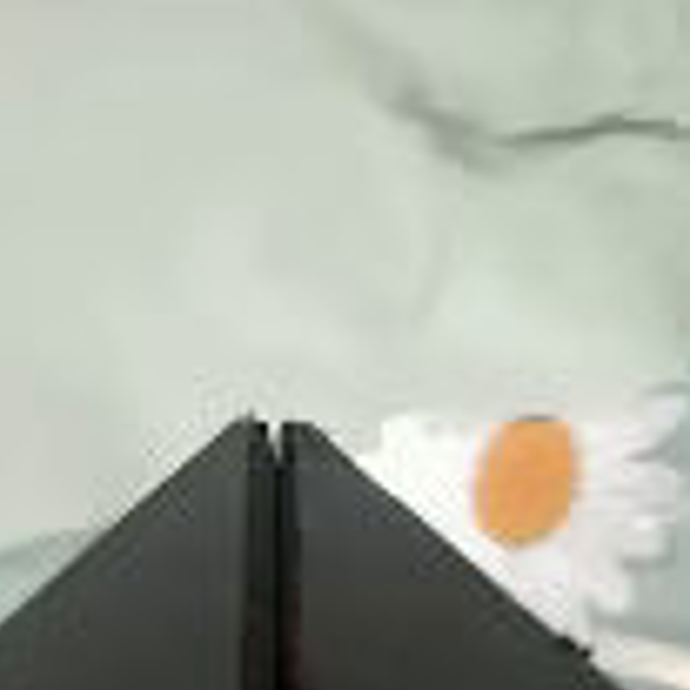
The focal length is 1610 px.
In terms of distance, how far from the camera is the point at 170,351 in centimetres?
37.2

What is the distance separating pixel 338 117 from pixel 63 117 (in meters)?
0.070

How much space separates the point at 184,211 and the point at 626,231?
0.136 metres

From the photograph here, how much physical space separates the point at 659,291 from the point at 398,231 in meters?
0.093

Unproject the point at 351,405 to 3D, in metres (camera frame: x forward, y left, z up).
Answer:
(0.404, -0.002, -0.015)

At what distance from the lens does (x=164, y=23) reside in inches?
13.63

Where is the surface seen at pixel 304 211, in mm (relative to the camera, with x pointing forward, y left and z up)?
(381, 10, 32)

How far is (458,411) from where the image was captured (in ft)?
1.391

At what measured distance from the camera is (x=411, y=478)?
42.1 centimetres

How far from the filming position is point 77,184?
347mm

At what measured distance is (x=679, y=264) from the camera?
1.486 feet

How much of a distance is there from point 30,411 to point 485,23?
5.71 inches

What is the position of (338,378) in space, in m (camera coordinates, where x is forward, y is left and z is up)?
(0.400, 0.002, -0.008)

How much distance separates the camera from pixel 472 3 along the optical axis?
389 millimetres

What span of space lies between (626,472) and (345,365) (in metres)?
0.106

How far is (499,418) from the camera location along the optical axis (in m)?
0.432

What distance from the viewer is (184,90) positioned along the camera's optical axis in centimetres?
35.4
